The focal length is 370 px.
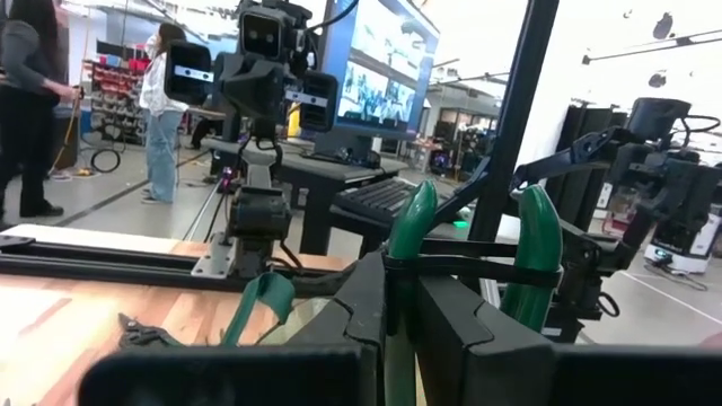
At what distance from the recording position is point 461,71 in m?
4.756

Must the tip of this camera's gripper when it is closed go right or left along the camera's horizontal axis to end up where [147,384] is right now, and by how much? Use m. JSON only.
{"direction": "left", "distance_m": 0.032}

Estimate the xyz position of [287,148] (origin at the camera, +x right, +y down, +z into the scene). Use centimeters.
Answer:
(-23.8, -17.9, 112.8)

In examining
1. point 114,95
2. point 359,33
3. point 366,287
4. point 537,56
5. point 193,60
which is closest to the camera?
point 366,287

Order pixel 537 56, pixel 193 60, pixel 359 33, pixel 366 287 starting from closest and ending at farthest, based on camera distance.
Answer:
1. pixel 366 287
2. pixel 193 60
3. pixel 537 56
4. pixel 359 33

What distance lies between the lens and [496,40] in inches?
180.40

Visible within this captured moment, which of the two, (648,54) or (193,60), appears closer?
(193,60)

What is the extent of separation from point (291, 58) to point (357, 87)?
56.7cm

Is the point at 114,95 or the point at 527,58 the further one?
the point at 114,95

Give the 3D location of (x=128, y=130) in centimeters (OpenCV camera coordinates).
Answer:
(-329.3, -105.8, 504.3)

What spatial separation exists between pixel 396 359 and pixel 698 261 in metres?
5.270

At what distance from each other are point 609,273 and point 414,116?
86.6 cm

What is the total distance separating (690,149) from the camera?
0.532 m

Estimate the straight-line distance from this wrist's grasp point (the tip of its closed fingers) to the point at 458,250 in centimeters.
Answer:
1.9

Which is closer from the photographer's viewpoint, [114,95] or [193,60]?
[193,60]

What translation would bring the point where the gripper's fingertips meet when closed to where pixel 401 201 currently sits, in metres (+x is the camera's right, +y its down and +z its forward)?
(0.083, -0.031, 0.820)

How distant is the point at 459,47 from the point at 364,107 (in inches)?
166.84

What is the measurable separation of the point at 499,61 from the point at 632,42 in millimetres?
1413

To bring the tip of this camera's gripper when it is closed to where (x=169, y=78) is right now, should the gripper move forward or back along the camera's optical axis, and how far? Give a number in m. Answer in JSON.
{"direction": "forward", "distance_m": 0.282}

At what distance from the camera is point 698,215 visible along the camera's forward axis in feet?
1.683

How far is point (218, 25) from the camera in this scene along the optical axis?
15.714ft

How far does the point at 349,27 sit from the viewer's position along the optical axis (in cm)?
86.6

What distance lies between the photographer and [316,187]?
2.922 feet

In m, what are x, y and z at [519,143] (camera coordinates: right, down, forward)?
(0.236, -0.095, 0.554)

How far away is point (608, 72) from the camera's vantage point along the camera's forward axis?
3748 millimetres

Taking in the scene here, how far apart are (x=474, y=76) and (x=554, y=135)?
4.814 feet

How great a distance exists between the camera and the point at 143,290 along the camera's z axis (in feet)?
1.653
